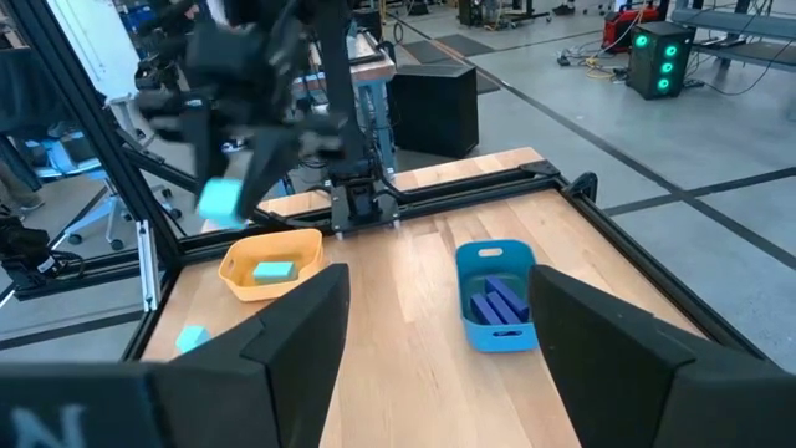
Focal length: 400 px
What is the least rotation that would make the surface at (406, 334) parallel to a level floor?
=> ~0°
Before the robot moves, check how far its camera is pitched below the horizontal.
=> ~35°
